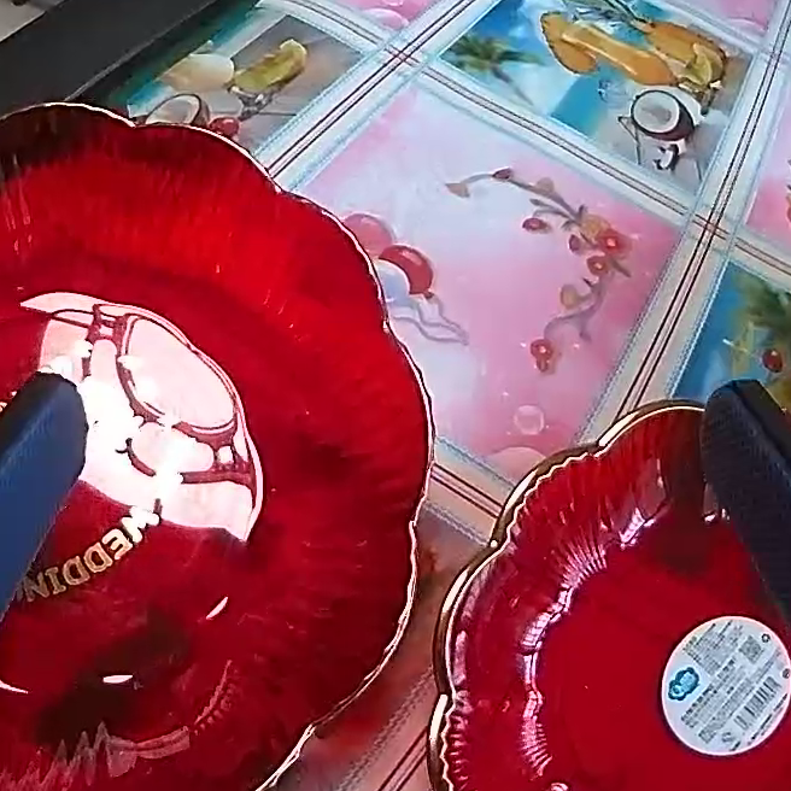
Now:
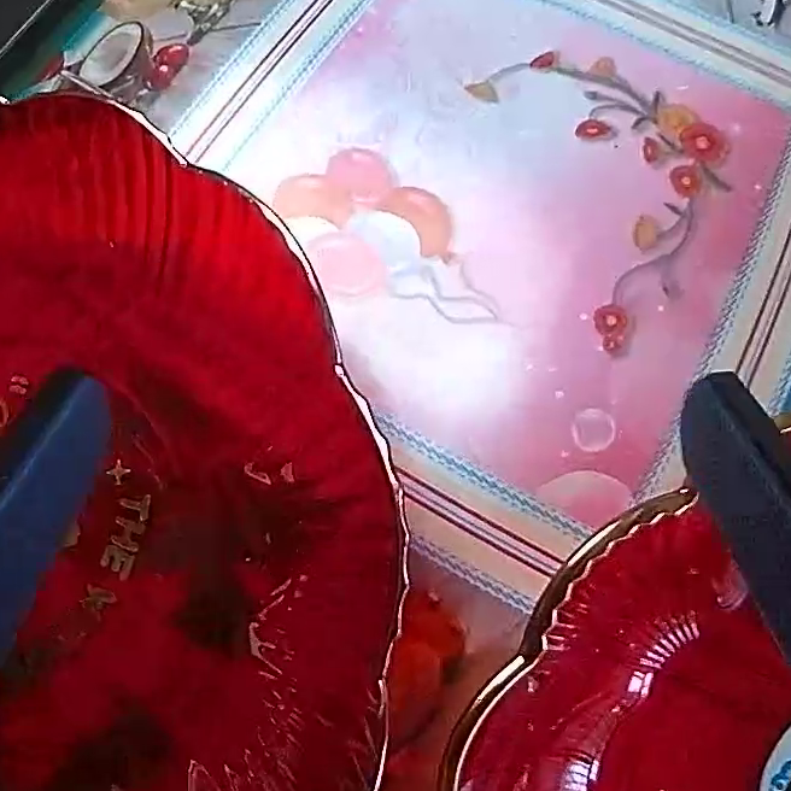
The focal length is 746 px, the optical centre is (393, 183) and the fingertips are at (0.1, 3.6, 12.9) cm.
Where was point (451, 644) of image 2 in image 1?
[425, 565]
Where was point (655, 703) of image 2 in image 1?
[575, 615]
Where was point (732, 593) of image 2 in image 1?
[629, 533]
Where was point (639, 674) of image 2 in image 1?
[565, 590]
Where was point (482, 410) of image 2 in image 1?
[452, 400]
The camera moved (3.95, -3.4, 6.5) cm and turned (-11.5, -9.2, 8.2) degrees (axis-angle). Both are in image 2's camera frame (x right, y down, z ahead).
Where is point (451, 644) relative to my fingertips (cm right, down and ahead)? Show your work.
Match in image 1: (425, 565)
Lens distortion: too large to triangulate
Depth ≈ 13.2 cm
Right of the camera ≈ 1.2 cm
Down from the camera ≈ 9.5 cm
From the fingertips = (right, down, depth) − fingertips = (1.2, 9.5, 13.2) − (0.1, 3.6, 12.9) = (1.1, 5.9, 0.3) cm
Between the fingers? no
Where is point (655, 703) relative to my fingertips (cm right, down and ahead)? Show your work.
Match in image 1: (575, 615)
Lens distortion: too large to triangulate
Depth ≈ 11.8 cm
Right of the camera ≈ 5.3 cm
Down from the camera ≈ 10.6 cm
From the fingertips = (right, down, depth) − fingertips = (5.3, 10.6, 11.8) − (0.1, 3.6, 12.9) = (5.2, 7.0, -1.1) cm
Between the fingers? no
